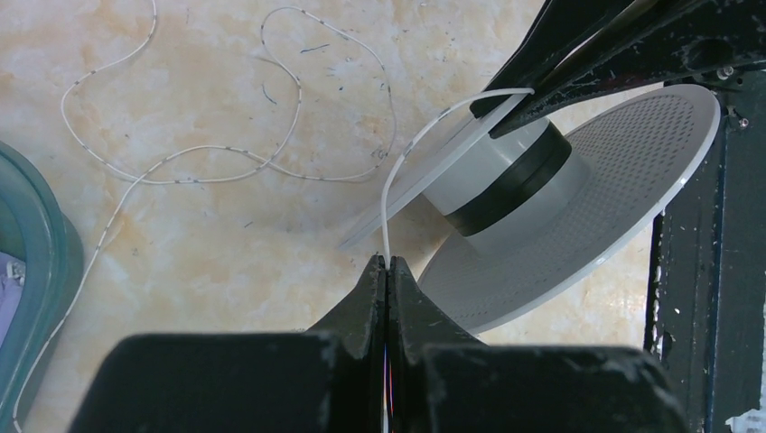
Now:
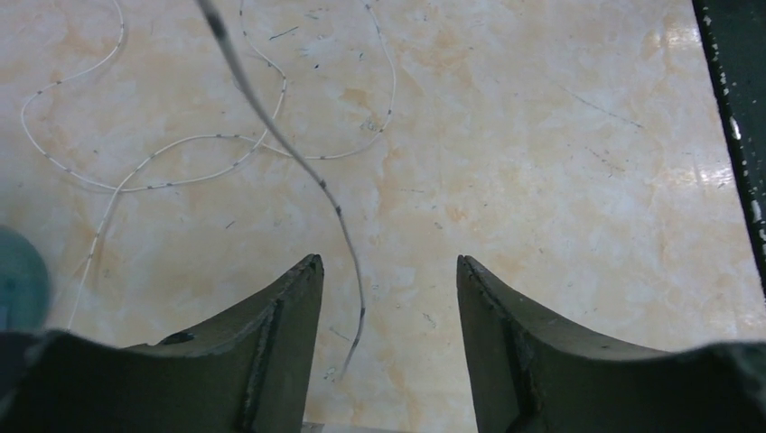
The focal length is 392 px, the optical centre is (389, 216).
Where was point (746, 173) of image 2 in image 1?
[660, 243]
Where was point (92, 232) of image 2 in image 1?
[122, 212]
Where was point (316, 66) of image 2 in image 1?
[340, 88]
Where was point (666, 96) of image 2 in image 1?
hidden
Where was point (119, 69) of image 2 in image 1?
[153, 55]
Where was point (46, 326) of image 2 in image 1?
[79, 290]
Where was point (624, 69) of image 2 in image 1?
hidden
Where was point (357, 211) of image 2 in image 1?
[358, 229]
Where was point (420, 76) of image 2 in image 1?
[430, 115]
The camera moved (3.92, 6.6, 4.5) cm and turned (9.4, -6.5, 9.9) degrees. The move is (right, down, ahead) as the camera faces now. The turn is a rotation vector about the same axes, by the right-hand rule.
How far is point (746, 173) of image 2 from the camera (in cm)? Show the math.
In image 1: (660, 243)
Lens distortion: small
With the camera's turn undone = (660, 243) rotated by (-9.4, 6.5, -9.9) degrees = (743, 257)
Shift in y = 257 - 173 = 84 px
Pixels from centre = 257 - 216 = 41 px
Depth = (focal length × move down - pixels from centre × move ahead) / shift = (392 × 6.6 - 41 × 4.5) / 84 = (2587.2 - 184.5) / 84 = 2402.7 / 84 = 28.6 cm
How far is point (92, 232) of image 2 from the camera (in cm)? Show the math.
In image 1: (122, 212)
Lens distortion: small
With the camera's turn undone = (122, 212) rotated by (-9.4, 6.5, -9.9) degrees = (186, 315)
Shift in x = 186 - 92 = 94 px
Pixels from centre = 186 - 389 = -203 px
Depth = (focal length × move right - pixels from centre × move ahead) / shift = (392 × 3.92 - (-203) × 4.5) / 94 = (1536.64 - (-913.5)) / 94 = 2450.14 / 94 = 26.1 cm
